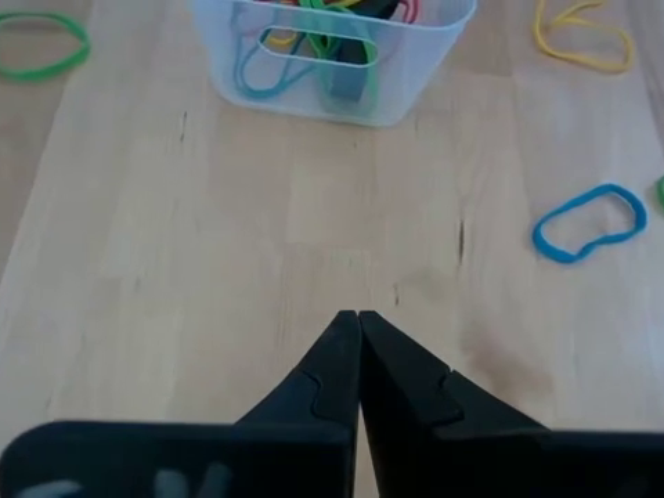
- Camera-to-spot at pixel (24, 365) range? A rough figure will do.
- 20 centimeters
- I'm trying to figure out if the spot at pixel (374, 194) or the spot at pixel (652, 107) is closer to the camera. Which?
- the spot at pixel (374, 194)
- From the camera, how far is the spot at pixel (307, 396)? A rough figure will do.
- 6 centimeters
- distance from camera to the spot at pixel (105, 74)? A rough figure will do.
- 26 centimeters
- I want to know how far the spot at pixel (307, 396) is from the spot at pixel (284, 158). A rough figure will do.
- 21 centimeters
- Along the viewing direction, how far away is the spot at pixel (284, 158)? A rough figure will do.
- 26 centimeters
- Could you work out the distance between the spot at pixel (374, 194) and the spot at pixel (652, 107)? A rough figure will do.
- 21 centimeters
